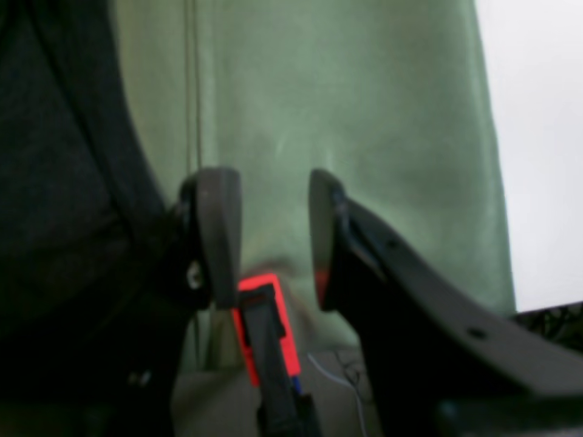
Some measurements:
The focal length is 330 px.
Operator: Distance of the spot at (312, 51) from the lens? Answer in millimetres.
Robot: around 199 mm
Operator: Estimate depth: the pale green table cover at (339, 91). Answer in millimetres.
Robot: around 197 mm
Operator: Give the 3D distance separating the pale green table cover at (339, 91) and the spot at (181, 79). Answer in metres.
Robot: around 0.092 m
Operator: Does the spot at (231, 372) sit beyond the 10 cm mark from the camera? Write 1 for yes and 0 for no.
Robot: 1
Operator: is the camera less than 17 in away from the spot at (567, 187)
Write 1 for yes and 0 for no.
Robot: 1
